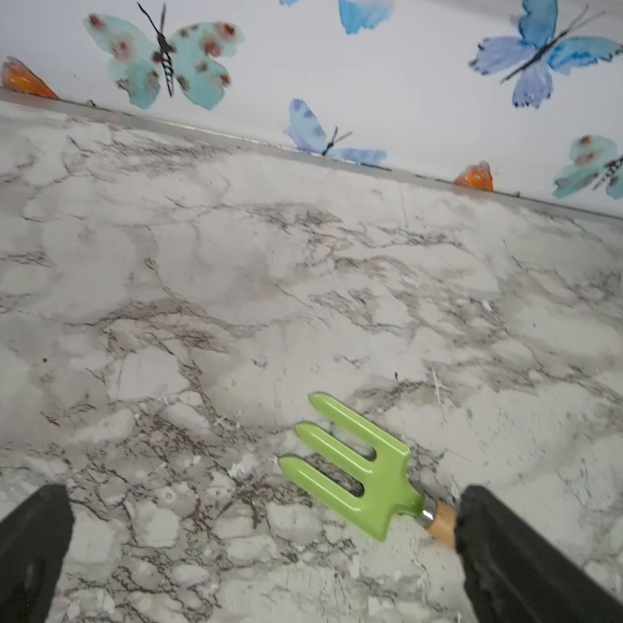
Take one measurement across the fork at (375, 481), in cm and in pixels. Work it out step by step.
Actual span ≈ 7.0 cm
Edge pixels: (350, 520), (402, 442)
Span in pixels = √((402 − 350)² + (520 − 442)²) = 94 px
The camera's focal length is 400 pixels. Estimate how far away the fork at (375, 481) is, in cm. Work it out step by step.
Depth = focal length × actual span / span in pixels = 400 × 7.0 / 94 = 29.8 cm
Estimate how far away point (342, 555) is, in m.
0.28
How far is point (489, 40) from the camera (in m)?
0.37
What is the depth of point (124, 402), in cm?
29.4
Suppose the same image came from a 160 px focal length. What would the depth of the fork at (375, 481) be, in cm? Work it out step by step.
Depth = focal length × actual span / span in pixels = 160 × 7.0 / 94 = 11.9 cm
